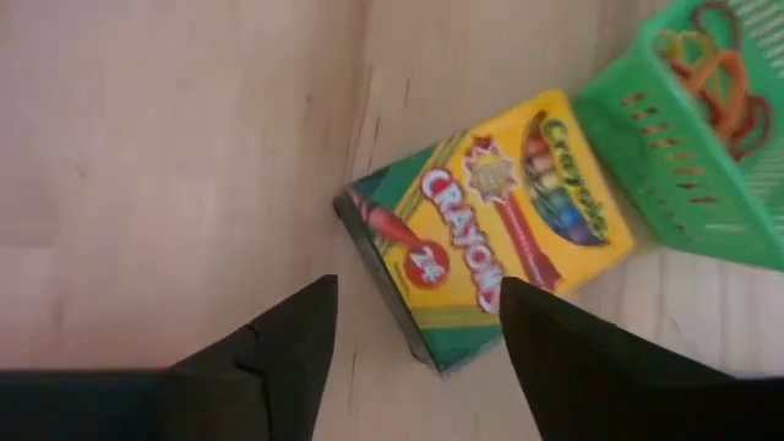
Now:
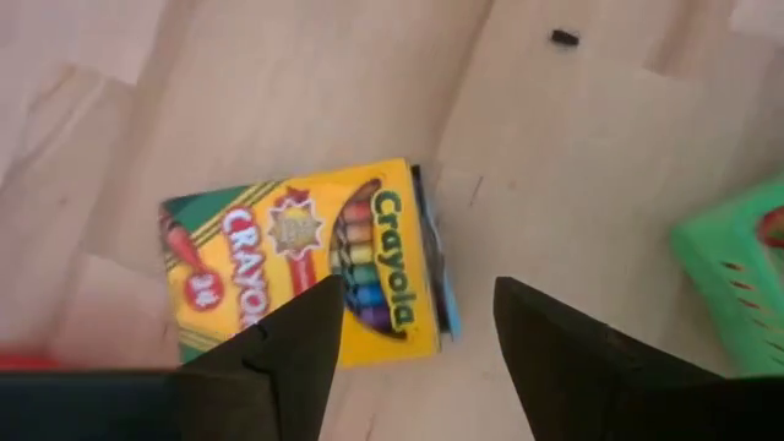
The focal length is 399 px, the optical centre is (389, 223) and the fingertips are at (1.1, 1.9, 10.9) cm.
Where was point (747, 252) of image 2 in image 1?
[655, 80]
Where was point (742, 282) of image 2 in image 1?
[648, 110]
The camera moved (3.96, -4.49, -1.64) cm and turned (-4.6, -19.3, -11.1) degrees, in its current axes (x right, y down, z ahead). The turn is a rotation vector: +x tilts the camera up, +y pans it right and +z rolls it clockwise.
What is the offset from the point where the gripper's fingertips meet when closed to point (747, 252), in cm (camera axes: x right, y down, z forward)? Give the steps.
Match in image 1: (655, 80)
Lens distortion: small
Corrected for the turn = (655, 80) rotated by (4.6, 19.3, 11.1) degrees = (978, 71)
Shift in x = 978 − 747 = 231 px
Pixels from centre = 978 − 389 = 589 px
Depth = (focal length × move right − pixels from centre × move ahead) ÷ shift = (399 × 3.96 − 589 × (-1.64)) ÷ 231 = (1580.04 − (-965.96)) ÷ 231 = 2546 ÷ 231 = 11.0 cm
Right of the camera = (x − centre x) × depth ÷ focal length = (747 − 389) × 11.0 ÷ 399 = 9.9 cm
Down from the camera = (y − centre y) × depth ÷ focal length = (252 − 223) × 11.0 ÷ 399 = 0.8 cm
From the fingertips = (right, down, depth) − fingertips = (9.9, 0.8, 11.0) − (1.1, 1.9, 10.9) = (8.8, -1.1, 0.1) cm
Would the fingertips close on that exact spot? no
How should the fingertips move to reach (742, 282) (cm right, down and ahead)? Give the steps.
Match in image 1: (648, 110)
Lens distortion: small
Corrected for the turn = (648, 110) rotated by (4.6, 19.3, 11.1) degrees = (950, 114)
Shift in x = 950 − 742 = 208 px
Pixels from centre = 950 − 389 = 561 px
Depth = (focal length × move right − pixels from centre × move ahead) ÷ shift = (399 × 3.96 − 561 × (-1.64)) ÷ 208 = (1580.04 − (-920.04)) ÷ 208 = 2500.08 ÷ 208 = 12.0 cm
Right of the camera ≈ 10.8 cm
Down from the camera ≈ 1.8 cm
From the fingertips = (right, down, depth) − fingertips = (10.8, 1.8, 12.0) − (1.1, 1.9, 10.9) = (9.7, -0.1, 1.1) cm
Would the fingertips close on that exact spot? no
